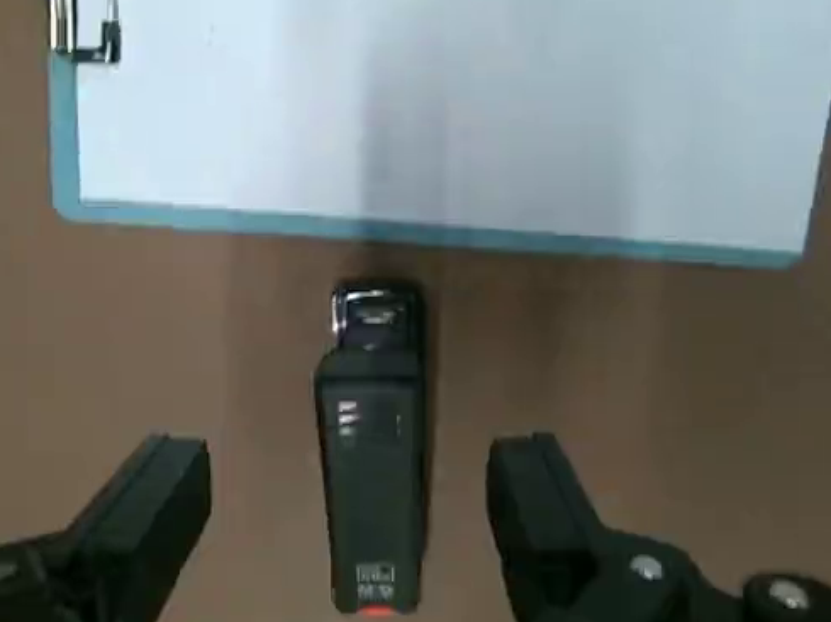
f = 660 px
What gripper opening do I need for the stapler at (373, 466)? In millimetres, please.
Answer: Approximately 34 mm.
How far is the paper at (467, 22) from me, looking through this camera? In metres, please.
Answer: Approximately 0.252 m.
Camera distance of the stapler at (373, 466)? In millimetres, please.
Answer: Approximately 209 mm.
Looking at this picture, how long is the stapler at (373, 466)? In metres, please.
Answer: Approximately 0.124 m.
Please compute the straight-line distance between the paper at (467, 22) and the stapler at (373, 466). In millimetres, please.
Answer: Approximately 166 mm.
